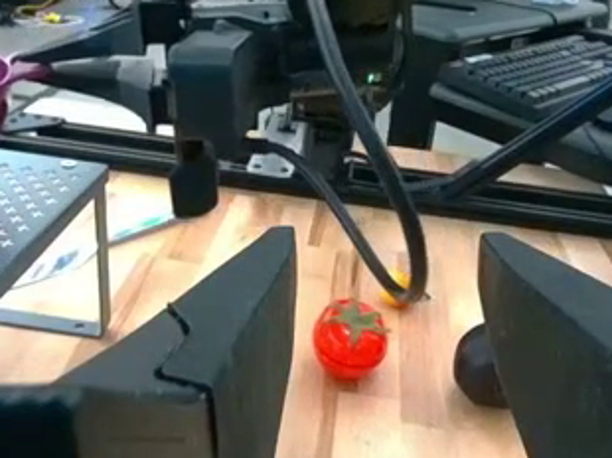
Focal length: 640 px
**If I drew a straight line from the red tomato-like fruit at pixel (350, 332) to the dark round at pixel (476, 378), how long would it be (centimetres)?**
9.1

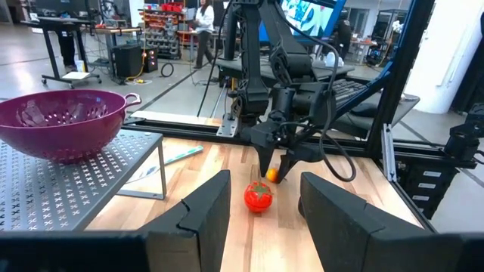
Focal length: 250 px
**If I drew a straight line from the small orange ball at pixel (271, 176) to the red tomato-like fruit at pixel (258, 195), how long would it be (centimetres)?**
11.7

